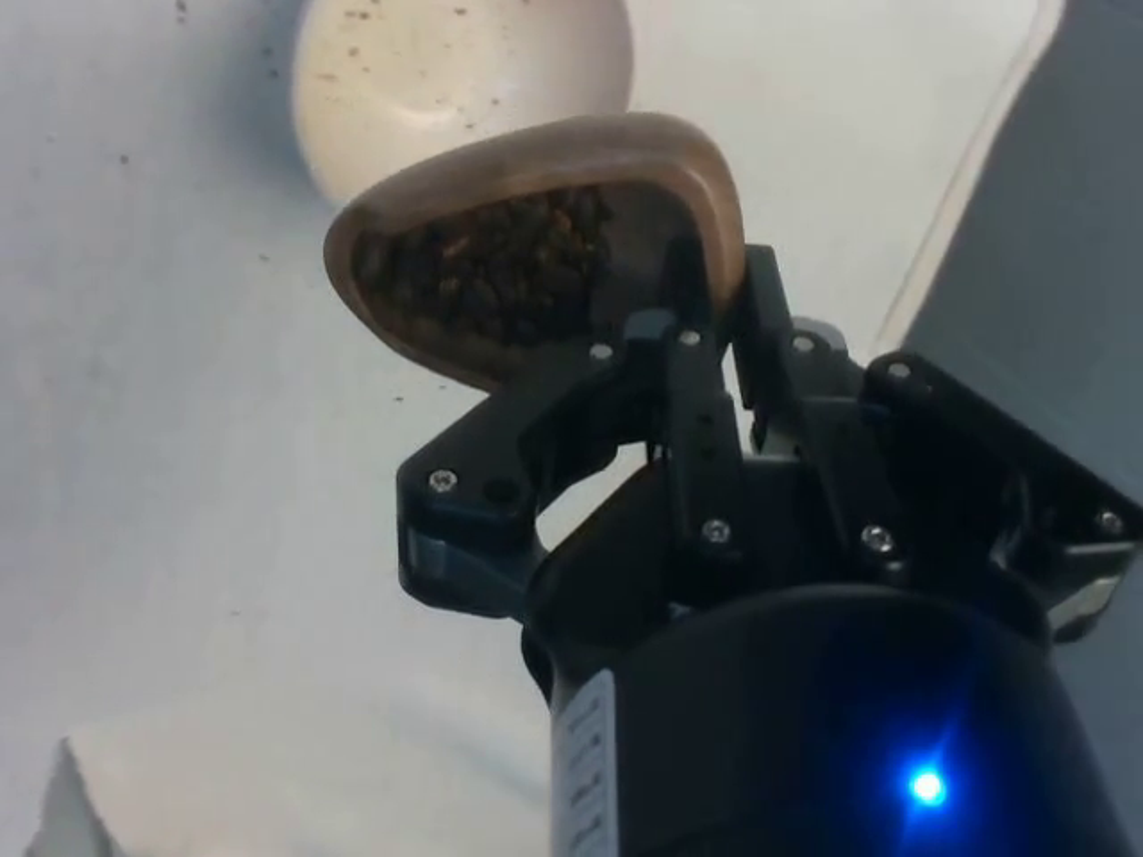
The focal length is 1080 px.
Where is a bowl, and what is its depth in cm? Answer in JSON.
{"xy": [402, 81], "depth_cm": 39.5}
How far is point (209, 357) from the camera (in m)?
0.44
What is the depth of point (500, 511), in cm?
14.7
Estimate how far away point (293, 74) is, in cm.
34.9
